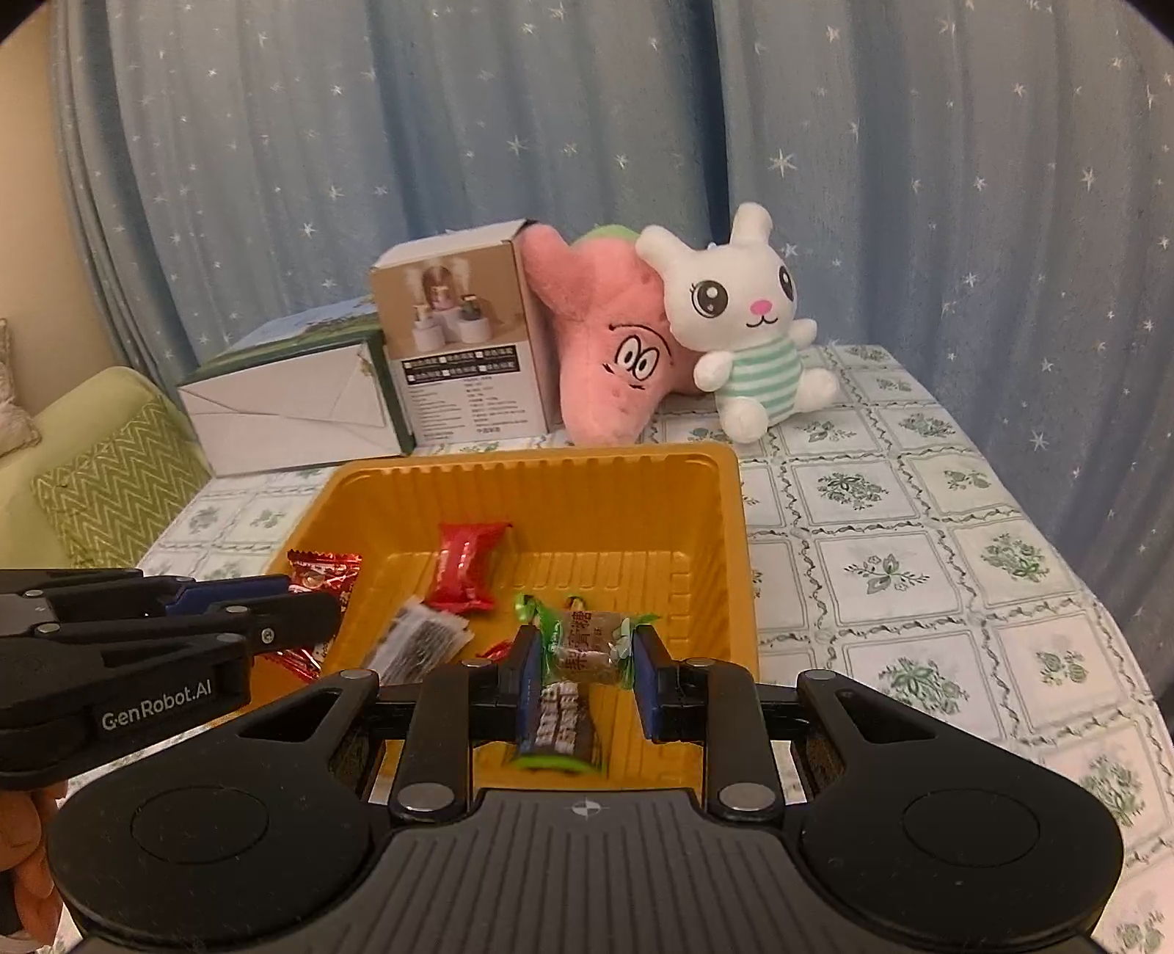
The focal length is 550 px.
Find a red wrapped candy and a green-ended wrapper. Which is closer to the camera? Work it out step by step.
Red wrapped candy: at (467, 567), depth ~ 31.7 cm
Green-ended wrapper: at (588, 637), depth ~ 14.1 cm
Comparison: 14.1 < 31.7
Closer to the camera: green-ended wrapper
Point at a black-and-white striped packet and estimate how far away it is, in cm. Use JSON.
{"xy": [420, 641], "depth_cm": 28.8}
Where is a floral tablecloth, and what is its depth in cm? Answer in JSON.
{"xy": [903, 558], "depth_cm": 30.6}
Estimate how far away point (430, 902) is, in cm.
4.0
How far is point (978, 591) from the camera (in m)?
0.27
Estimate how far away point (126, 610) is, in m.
0.14
